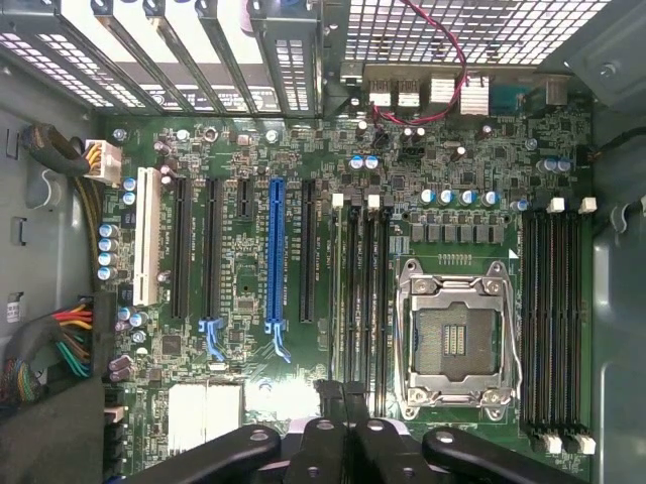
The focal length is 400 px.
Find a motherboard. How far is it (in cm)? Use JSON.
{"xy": [411, 262], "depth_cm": 25.7}
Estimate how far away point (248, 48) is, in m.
0.177
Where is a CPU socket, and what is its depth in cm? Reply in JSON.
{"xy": [454, 338], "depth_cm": 25.4}
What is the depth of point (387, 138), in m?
0.247
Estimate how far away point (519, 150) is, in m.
0.261
